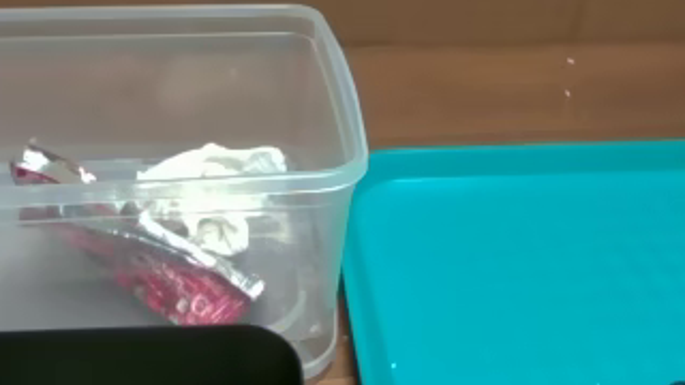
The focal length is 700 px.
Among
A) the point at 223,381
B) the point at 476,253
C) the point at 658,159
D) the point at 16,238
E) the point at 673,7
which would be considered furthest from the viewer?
the point at 673,7

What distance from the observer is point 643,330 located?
0.343 metres

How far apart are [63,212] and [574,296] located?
251 millimetres

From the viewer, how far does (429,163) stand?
1.447 ft

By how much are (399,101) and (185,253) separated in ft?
1.017

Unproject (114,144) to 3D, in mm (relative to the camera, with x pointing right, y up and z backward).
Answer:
(-142, 30, -428)

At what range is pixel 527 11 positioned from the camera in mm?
623

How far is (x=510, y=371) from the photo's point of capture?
12.55 inches

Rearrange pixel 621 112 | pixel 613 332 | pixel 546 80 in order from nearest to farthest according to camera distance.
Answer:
pixel 613 332 < pixel 621 112 < pixel 546 80

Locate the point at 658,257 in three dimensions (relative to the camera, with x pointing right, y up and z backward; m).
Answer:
(0.174, -0.036, -0.389)

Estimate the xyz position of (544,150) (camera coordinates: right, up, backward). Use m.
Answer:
(0.130, 0.027, -0.452)

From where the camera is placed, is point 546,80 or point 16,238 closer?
point 16,238

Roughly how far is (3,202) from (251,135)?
211 millimetres

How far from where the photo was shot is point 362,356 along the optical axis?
0.307 meters

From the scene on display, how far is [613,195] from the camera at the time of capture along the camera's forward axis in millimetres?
436

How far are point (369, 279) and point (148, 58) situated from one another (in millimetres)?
179

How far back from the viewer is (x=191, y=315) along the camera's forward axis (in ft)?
0.909

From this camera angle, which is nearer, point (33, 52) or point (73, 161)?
point (33, 52)

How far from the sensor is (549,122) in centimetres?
51.7

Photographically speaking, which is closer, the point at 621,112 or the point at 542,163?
the point at 542,163

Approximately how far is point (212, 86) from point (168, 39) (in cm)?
3.9

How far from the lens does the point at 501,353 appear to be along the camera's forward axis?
327 mm

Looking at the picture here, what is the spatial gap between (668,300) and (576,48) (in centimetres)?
33.3
